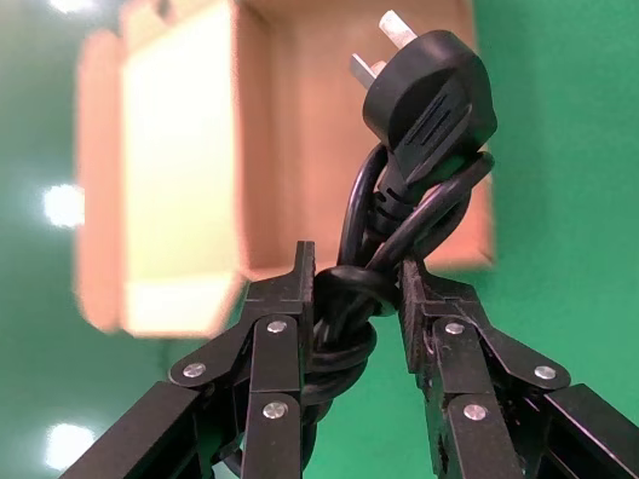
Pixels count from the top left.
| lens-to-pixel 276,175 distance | 18.2 in |
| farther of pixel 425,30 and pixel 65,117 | pixel 65,117 |
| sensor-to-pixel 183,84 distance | 19.8 in |
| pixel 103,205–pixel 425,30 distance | 13.3 in |
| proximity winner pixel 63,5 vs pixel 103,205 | pixel 103,205 |
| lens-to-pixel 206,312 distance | 18.4 in |
